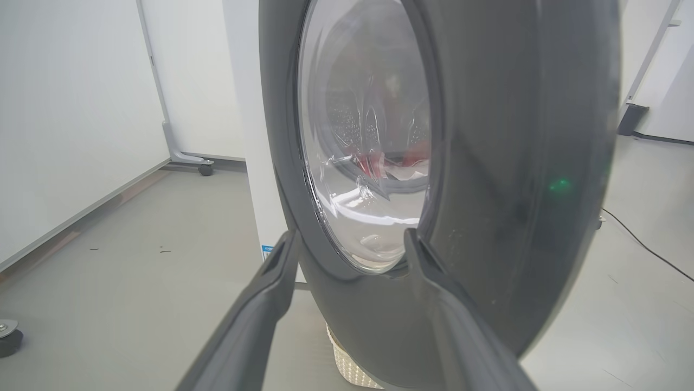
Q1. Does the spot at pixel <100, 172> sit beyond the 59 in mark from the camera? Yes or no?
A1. No.

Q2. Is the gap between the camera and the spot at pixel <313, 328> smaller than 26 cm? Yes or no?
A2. No.

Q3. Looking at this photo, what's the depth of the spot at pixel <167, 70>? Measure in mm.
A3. Around 842 mm.

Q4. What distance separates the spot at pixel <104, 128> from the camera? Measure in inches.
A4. 29 in or so.

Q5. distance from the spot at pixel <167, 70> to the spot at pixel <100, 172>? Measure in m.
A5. It comes to 0.38 m.

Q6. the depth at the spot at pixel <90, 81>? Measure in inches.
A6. Depth: 26 in.

